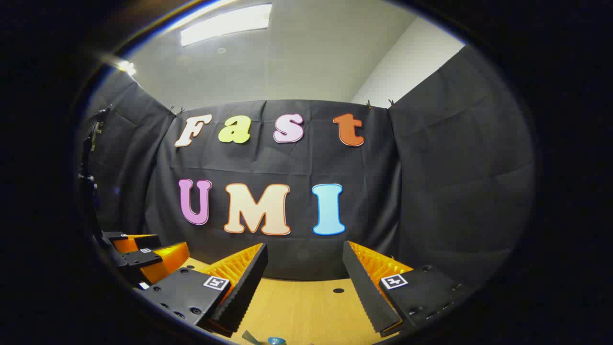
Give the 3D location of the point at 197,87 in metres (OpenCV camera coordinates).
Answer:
(-2.000, -1.833, 1.771)

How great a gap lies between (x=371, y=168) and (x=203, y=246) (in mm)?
1146

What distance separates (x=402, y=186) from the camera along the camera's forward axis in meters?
0.806

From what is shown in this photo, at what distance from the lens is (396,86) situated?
3.567 feet

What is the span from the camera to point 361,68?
1563 mm

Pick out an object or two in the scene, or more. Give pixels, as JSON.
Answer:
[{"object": "table", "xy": [306, 306]}]

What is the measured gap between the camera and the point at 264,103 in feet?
3.283

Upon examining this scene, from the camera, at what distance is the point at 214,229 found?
27.81 inches

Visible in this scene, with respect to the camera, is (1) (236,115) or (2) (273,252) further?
(1) (236,115)

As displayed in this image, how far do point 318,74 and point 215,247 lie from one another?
254.8cm

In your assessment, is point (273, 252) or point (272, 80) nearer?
point (273, 252)

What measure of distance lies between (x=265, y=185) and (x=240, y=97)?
8.048 ft

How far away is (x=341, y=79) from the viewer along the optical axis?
187.5 centimetres

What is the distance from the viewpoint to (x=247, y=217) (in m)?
0.750

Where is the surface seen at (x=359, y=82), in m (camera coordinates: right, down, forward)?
(0.819, -1.674, 1.865)

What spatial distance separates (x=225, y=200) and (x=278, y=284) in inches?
24.27

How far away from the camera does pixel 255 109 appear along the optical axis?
3.213 ft

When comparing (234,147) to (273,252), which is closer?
(273,252)
